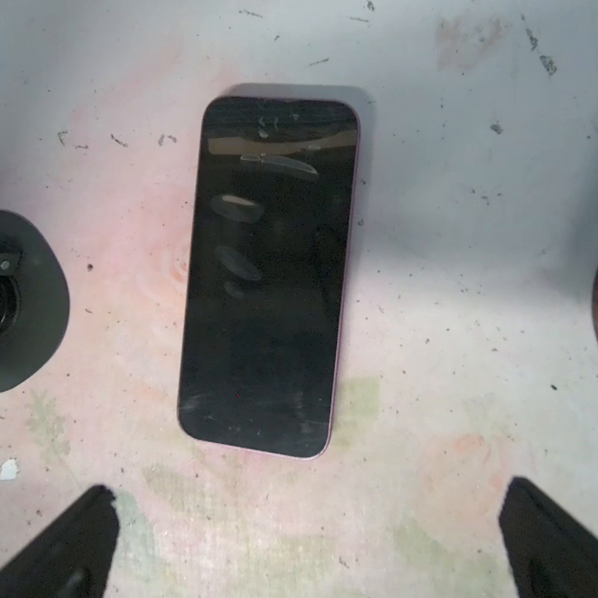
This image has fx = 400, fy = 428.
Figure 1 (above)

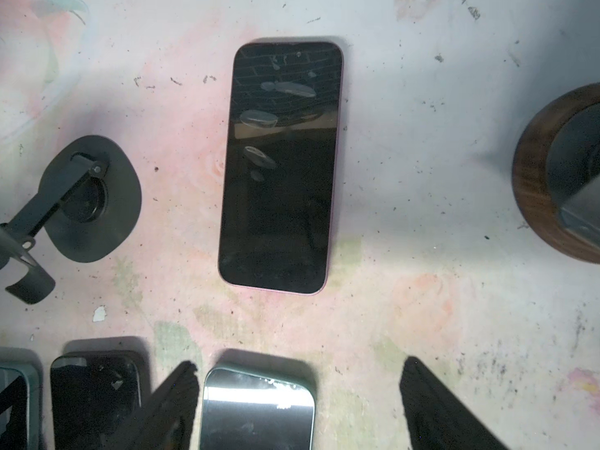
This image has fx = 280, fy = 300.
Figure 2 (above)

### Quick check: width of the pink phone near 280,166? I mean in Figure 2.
About 7.0 cm.

